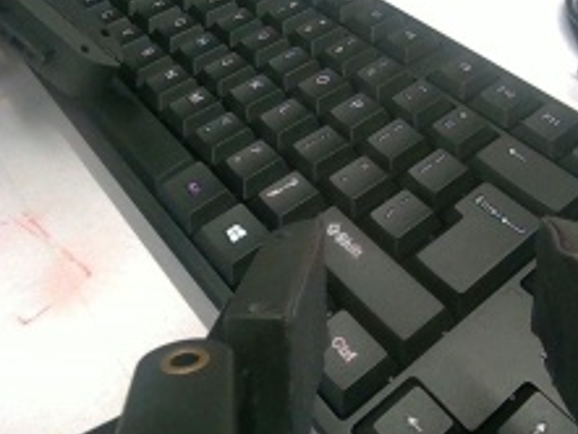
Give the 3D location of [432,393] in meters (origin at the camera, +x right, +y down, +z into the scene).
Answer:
(0.033, 0.041, 0.126)

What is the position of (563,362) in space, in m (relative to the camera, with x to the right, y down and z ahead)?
(0.043, 0.023, 0.083)

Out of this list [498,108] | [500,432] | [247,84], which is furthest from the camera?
[247,84]

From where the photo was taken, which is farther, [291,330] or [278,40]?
[278,40]

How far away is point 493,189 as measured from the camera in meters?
0.156

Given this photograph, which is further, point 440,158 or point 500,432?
point 440,158

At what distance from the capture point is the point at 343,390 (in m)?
0.128

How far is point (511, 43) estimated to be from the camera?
236 millimetres

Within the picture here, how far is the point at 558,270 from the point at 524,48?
180 mm

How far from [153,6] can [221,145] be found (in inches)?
3.80

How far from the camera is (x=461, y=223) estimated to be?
150mm

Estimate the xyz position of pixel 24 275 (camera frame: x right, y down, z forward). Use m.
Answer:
(-0.081, 0.019, 0.191)

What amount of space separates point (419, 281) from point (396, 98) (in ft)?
0.227

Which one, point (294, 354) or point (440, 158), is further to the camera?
point (440, 158)

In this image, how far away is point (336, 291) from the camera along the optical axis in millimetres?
149

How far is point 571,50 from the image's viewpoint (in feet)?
0.748

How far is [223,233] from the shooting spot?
0.164 meters

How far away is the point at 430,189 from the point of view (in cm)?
15.9

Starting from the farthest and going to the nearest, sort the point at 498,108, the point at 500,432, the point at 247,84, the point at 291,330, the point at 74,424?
the point at 247,84, the point at 498,108, the point at 74,424, the point at 500,432, the point at 291,330

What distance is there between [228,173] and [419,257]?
0.221 feet

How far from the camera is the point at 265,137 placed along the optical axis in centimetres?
19.1

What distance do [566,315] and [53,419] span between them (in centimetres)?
13.3
